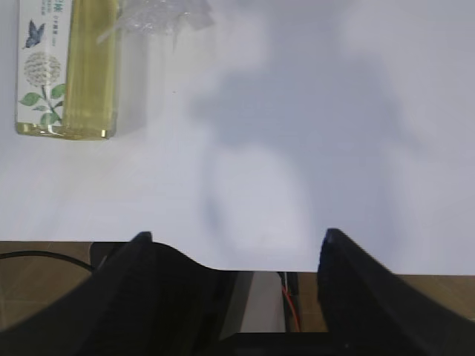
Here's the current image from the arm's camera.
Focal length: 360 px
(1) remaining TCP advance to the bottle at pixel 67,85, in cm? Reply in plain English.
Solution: To be level with the bottle at pixel 67,85, the gripper must still advance 16.9 centimeters.
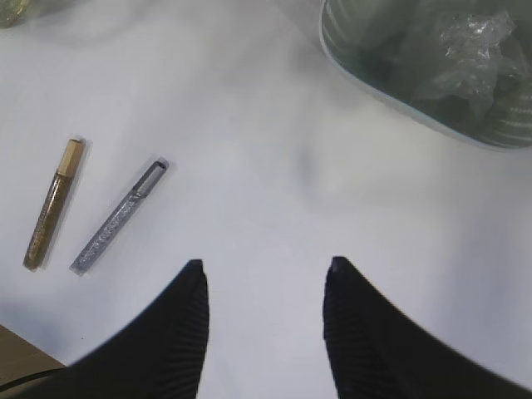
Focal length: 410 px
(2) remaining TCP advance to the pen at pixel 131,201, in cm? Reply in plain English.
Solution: To be level with the pen at pixel 131,201, the gripper must still advance 22.1 centimeters.
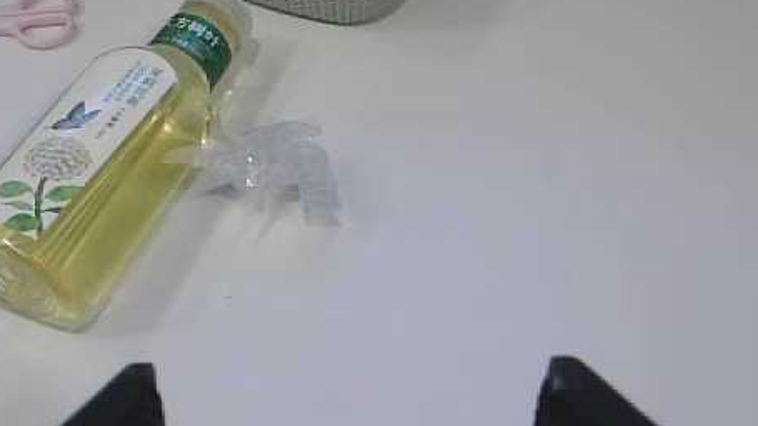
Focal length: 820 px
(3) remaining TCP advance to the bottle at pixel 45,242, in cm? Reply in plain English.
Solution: To be level with the bottle at pixel 45,242, the gripper must still advance 20.3 centimeters.
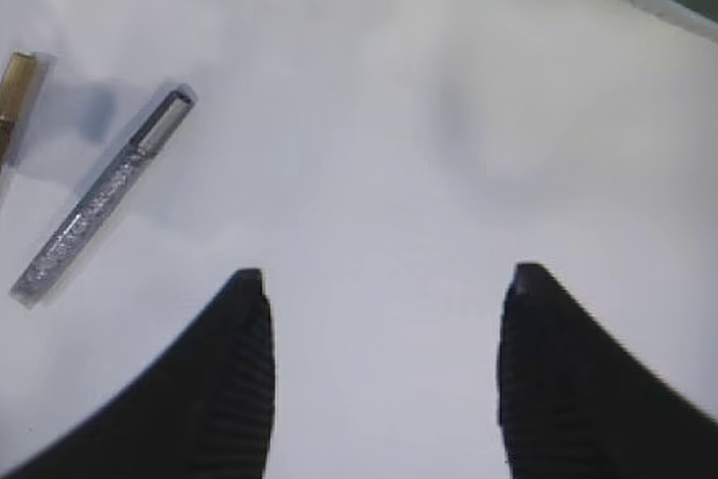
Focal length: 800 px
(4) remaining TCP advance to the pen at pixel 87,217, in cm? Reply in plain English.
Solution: To be level with the pen at pixel 87,217, the gripper must still advance 23.3 centimeters.
